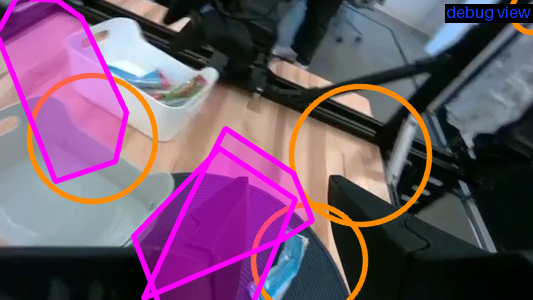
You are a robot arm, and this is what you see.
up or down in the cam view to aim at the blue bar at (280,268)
It has to go down to point at the blue bar at (280,268).

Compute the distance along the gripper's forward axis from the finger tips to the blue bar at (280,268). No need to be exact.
Around 206 millimetres to go.

